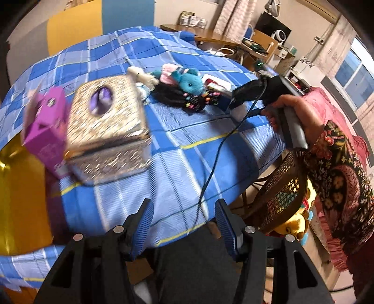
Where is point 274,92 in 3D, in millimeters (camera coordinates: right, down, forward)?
(156, -122, 190)

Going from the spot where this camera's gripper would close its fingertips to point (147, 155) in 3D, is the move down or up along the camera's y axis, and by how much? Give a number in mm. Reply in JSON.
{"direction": "up", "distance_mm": 45}

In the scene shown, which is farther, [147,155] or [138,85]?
[138,85]

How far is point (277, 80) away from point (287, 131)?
0.092m

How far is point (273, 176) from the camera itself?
1.375ft

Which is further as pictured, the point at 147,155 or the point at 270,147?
the point at 270,147

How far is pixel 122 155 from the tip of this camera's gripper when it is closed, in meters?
0.097

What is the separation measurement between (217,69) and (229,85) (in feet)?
0.550

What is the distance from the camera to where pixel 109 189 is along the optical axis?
0.689ft

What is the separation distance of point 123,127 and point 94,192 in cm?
12.9

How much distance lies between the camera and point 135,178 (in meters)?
0.229

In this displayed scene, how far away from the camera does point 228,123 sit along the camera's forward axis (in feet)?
1.124

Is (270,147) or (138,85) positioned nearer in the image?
(138,85)

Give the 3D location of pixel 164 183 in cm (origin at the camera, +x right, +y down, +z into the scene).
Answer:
(-3.2, 3.2, 23.2)

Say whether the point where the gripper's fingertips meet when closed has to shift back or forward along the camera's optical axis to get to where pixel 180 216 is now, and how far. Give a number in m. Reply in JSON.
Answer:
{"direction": "forward", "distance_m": 0.097}

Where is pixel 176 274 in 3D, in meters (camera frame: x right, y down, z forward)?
(-0.014, 0.204, 0.206)

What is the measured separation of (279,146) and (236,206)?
1.426ft

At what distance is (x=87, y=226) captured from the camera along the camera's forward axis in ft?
0.567

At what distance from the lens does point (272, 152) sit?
1.133 ft

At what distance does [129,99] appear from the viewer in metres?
0.178

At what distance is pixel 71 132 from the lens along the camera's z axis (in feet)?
0.443

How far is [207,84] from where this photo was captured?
0.361 meters

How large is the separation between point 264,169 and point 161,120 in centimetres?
28.2

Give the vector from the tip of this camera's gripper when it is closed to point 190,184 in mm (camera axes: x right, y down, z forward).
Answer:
(11, 1, 118)

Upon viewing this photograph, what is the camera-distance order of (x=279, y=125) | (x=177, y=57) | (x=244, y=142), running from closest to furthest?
1. (x=279, y=125)
2. (x=244, y=142)
3. (x=177, y=57)

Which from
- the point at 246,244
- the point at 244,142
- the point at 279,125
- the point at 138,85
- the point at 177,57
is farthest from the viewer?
the point at 177,57
